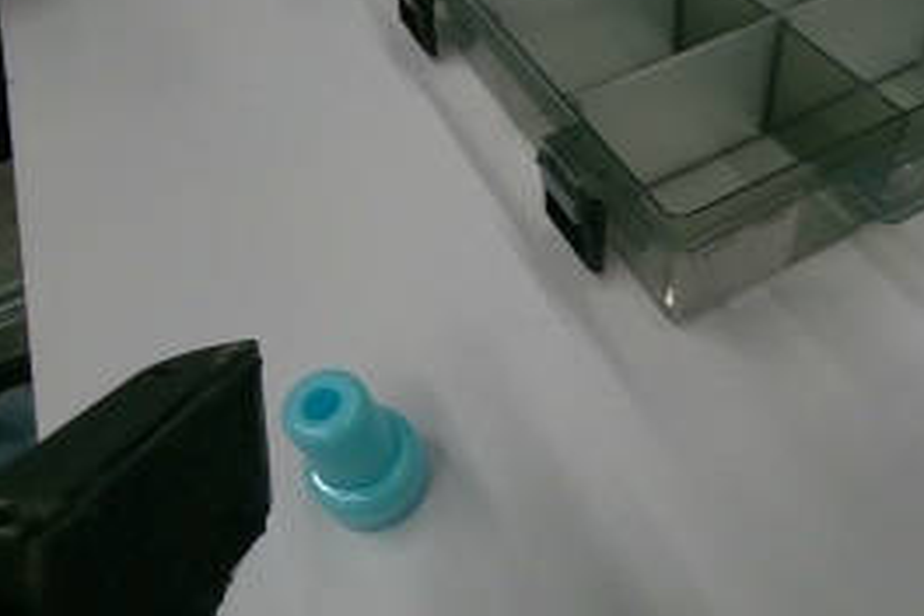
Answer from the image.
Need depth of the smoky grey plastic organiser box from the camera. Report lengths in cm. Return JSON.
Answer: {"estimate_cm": 21.0}
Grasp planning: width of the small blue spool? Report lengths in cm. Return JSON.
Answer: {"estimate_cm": 2.3}
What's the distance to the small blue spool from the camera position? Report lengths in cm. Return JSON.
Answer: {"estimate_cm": 15.2}
